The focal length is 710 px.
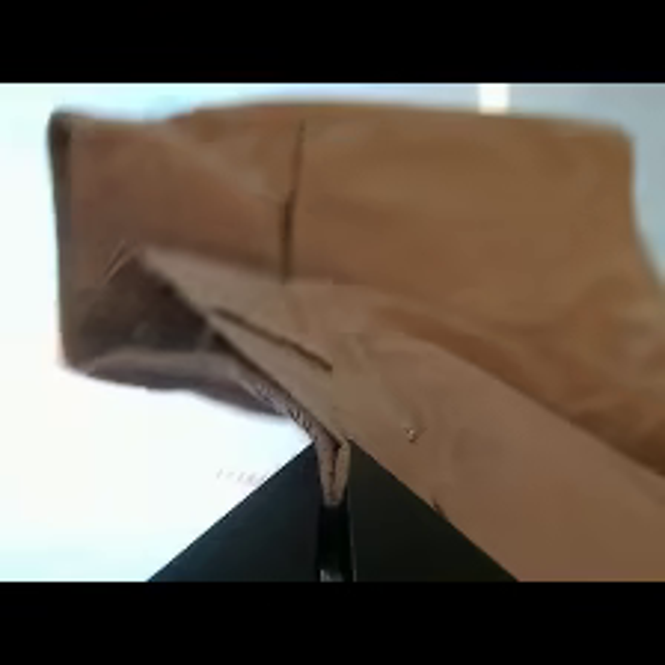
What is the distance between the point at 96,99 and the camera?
30.3 centimetres

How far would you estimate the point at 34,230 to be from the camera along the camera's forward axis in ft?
0.912

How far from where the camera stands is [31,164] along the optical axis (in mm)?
283

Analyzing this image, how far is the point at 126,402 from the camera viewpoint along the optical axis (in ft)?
0.922

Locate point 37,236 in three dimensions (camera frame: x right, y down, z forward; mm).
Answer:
(-109, -42, 278)

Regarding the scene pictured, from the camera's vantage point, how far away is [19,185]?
279 mm

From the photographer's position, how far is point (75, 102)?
299 millimetres

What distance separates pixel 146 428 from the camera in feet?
0.926

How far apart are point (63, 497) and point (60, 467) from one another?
0.011 m

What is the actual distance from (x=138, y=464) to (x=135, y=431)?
13 mm

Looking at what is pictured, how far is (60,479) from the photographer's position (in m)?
0.264

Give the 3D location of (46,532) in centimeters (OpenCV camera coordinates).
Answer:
(-9.8, 6.9, 25.8)

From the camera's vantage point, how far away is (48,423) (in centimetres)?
26.6

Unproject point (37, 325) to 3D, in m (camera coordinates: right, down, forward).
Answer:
(-0.106, -0.007, 0.271)
